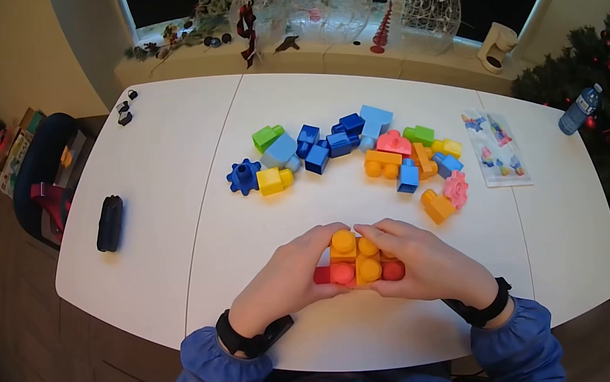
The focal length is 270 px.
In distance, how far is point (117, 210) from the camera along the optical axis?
1.417ft

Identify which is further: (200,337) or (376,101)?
(376,101)

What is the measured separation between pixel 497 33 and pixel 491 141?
3.304 ft

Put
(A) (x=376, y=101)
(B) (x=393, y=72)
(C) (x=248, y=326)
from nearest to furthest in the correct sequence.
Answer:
1. (C) (x=248, y=326)
2. (A) (x=376, y=101)
3. (B) (x=393, y=72)

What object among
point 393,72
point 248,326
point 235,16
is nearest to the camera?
point 248,326

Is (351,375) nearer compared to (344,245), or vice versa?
(344,245)

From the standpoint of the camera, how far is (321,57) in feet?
3.922

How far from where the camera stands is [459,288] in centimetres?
23.6

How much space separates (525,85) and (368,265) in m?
1.125

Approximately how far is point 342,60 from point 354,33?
0.529 ft

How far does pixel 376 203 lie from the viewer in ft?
1.436

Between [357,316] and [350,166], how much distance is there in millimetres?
256

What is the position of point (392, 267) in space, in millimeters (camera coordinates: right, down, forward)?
(106, 96, 314)

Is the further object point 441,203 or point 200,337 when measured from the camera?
point 441,203

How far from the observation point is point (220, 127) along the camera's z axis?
1.751 ft

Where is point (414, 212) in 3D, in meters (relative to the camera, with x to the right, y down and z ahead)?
(0.182, 0.037, 0.423)

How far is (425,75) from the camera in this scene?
3.905 feet

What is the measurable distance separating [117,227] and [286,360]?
37.7 centimetres

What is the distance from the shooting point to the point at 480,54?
112.0 centimetres

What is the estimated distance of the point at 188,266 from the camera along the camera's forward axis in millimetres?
404

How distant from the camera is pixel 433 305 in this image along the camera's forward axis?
1.178ft

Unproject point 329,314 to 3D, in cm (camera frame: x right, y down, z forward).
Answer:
(2.8, 17.6, 35.6)

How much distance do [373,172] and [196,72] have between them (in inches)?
43.59
